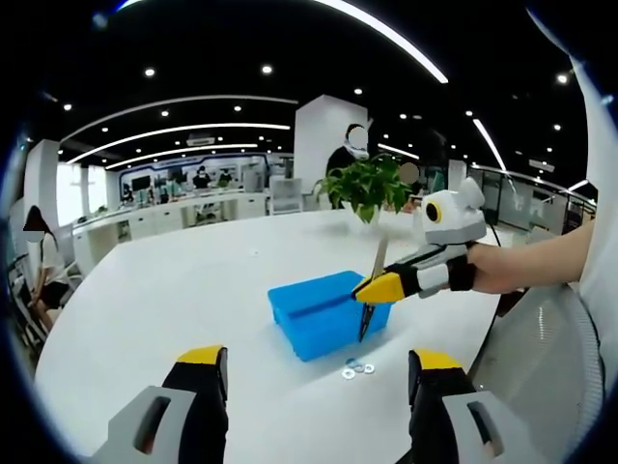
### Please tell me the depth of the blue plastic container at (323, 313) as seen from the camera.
Somewhere near 335 millimetres.

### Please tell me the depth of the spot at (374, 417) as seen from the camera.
Somewhere near 159 millimetres.

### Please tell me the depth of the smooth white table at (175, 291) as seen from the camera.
Somewhere near 371 millimetres.

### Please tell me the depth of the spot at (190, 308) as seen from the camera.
Somewhere near 322 millimetres.

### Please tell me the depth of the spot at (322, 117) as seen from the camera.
Somewhere near 2832 millimetres.

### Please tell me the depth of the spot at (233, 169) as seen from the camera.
Somewhere near 4573 millimetres.

